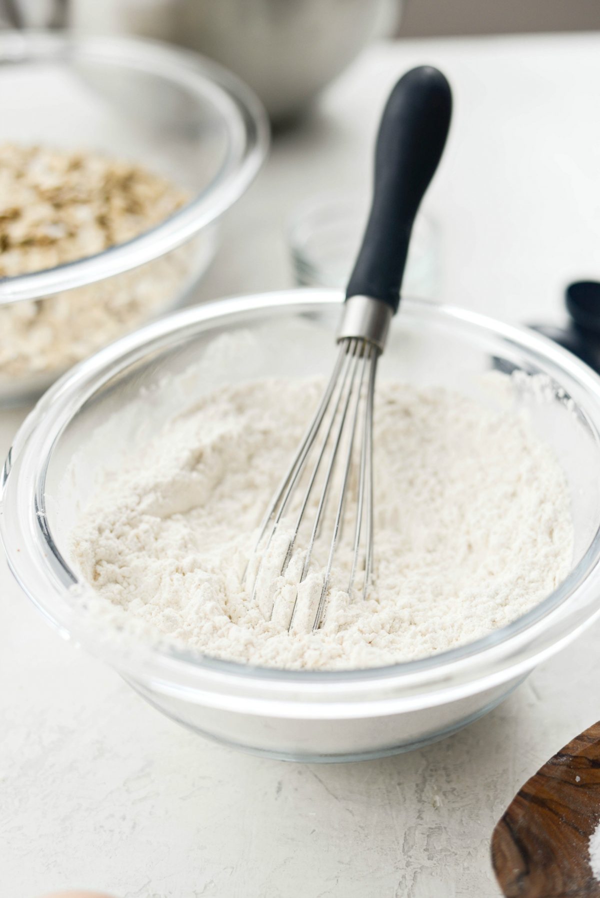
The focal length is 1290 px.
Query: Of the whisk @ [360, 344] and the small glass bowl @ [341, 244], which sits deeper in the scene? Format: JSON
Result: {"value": "small glass bowl"}
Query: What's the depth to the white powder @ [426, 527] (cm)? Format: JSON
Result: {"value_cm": 44}
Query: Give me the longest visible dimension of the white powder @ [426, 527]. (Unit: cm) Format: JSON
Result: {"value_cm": 16}
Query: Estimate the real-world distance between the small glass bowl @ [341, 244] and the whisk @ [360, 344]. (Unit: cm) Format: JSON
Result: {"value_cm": 17}
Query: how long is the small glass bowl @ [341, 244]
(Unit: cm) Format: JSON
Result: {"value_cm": 7}
